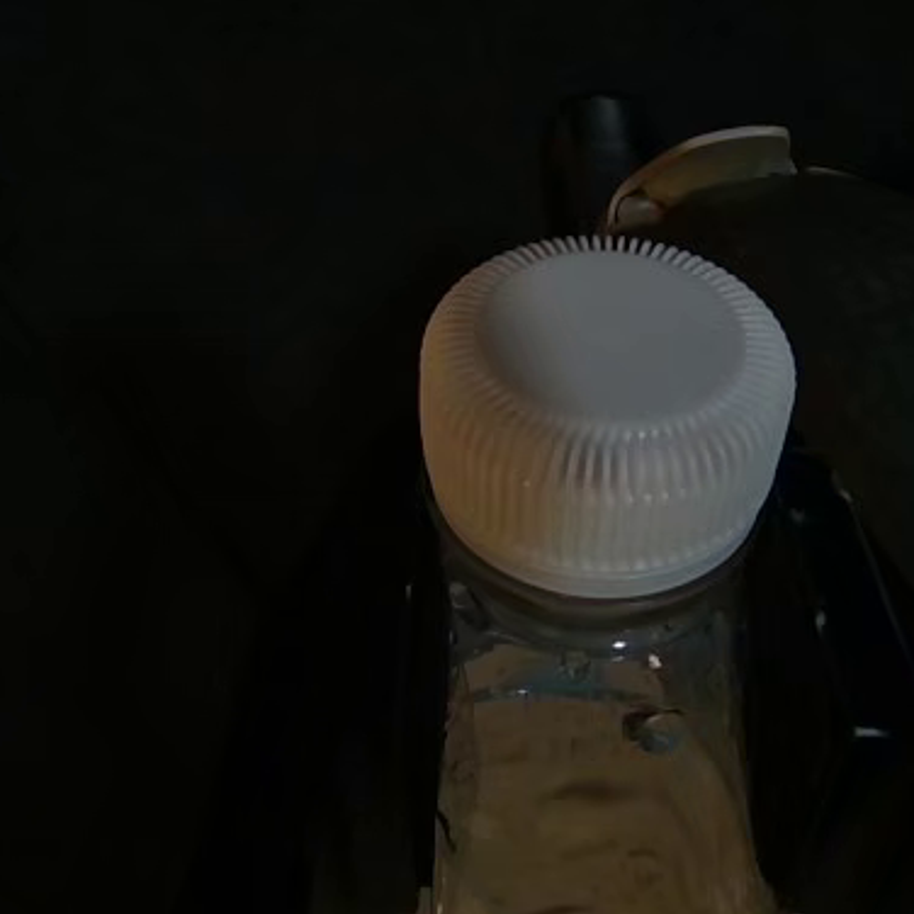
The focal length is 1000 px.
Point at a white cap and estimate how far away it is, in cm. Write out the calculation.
Pixel: (606, 380)
Edge pixels: (421, 418), (788, 418)
Span in pixels = 788 − 421 = 367 px
Actual span ≈ 2.9 cm
Distance from the camera = focal length × actual span ÷ span in pixels = 1000 × 2.9 ÷ 367 = 7.9 cm
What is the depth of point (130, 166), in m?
0.57
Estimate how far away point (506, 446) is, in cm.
7.2
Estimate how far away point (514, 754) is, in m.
0.08
